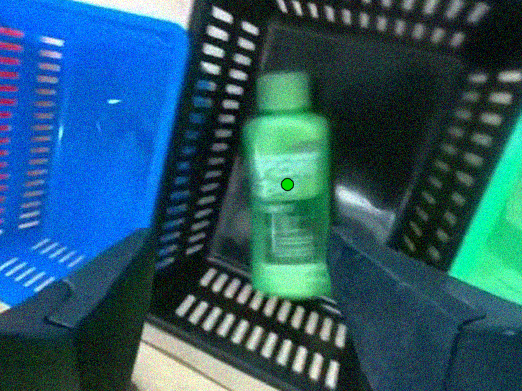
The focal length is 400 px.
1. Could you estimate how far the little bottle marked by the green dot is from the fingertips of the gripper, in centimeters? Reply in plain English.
The little bottle marked by the green dot sits 6.7 cm from the gripper's fingertips.
